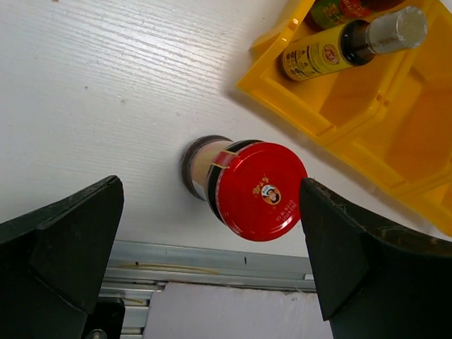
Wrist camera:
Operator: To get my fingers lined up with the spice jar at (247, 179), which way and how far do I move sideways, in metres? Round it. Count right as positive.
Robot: +0.02
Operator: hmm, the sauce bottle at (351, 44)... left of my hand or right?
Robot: right
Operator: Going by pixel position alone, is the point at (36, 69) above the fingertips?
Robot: yes
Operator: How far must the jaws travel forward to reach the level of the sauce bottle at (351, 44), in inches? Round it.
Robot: 5
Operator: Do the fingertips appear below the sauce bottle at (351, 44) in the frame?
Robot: yes
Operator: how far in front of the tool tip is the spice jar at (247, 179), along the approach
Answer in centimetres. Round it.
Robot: 3
